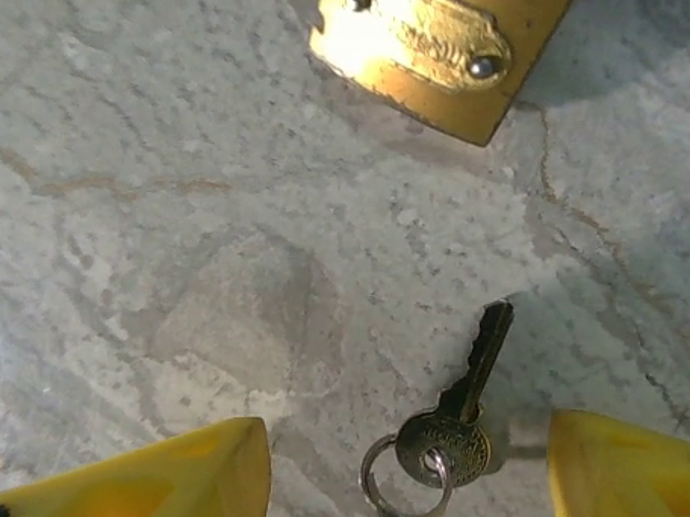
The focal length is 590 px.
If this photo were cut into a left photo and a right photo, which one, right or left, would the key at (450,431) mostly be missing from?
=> left
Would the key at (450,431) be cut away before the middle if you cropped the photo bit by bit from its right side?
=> yes
